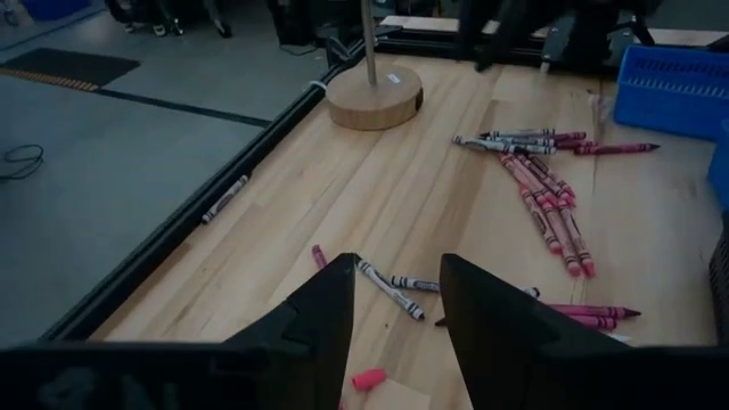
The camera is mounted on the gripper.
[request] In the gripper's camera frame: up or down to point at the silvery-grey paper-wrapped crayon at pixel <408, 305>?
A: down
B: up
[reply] A
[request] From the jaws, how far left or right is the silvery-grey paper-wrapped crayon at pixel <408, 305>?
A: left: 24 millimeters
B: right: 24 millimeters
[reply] B
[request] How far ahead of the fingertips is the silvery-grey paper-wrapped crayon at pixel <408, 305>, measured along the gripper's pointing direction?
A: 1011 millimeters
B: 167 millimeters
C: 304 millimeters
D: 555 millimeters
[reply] B
